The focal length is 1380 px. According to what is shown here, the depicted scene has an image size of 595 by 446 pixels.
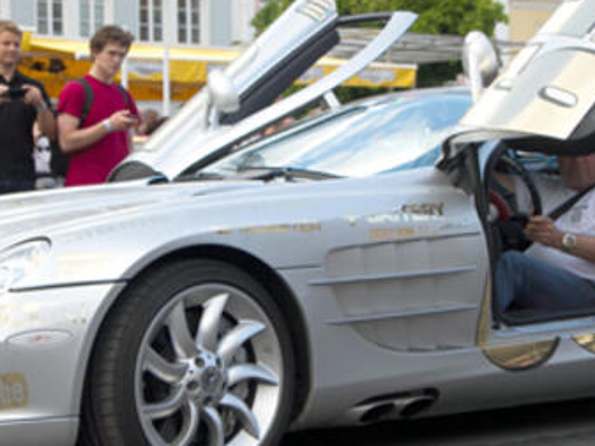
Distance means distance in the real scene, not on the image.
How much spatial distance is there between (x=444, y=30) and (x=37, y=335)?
29.1 metres

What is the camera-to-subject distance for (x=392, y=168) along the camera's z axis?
5.05 m

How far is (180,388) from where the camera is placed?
4.20 meters

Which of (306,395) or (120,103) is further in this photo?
(120,103)

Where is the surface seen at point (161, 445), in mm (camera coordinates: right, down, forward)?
(-404, 661, 4140)

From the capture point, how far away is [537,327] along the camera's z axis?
16.8ft

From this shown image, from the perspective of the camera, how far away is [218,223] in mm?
4337

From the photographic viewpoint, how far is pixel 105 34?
24.8ft

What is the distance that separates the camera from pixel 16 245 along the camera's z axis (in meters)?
4.13

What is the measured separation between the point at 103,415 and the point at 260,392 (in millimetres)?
589

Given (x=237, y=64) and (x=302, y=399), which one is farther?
(x=237, y=64)

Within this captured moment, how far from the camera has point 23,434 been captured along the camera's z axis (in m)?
3.99

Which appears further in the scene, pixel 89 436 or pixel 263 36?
pixel 263 36

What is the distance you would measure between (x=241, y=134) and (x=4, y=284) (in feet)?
4.85

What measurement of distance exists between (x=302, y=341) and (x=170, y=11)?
33.6 metres

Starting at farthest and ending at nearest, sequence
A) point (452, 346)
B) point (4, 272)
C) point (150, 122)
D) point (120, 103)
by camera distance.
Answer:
1. point (150, 122)
2. point (120, 103)
3. point (452, 346)
4. point (4, 272)

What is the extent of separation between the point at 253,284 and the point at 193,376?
0.36m

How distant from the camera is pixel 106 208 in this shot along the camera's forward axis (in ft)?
14.6

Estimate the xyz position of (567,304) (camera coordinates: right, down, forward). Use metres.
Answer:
(1.05, 0.32, 5.41)

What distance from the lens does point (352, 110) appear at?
5.56 m

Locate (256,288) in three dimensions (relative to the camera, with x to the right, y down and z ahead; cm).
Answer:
(-13, 21, 438)

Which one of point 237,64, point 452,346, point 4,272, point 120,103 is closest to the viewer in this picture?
point 4,272

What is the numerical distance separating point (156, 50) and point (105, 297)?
14757mm
